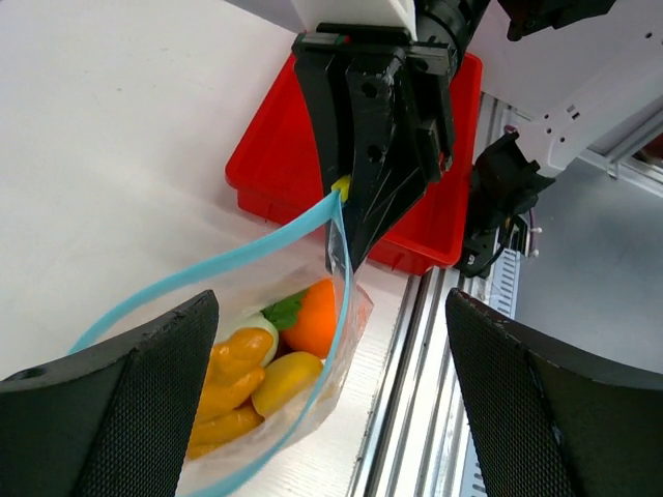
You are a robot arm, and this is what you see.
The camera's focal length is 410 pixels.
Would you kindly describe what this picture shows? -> A black robotic gripper holds the edge of a clear, blue-trimmed bag containing orange and yellow produce-like items, with a red container on the white table behind it.
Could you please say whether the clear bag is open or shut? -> It is open
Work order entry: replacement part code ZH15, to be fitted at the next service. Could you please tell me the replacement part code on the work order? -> The replacement part code is ZH15.
how far between the red tray at [279, 156] and the yellow slider at [340, 188] -> 383 mm
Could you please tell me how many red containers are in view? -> One red container
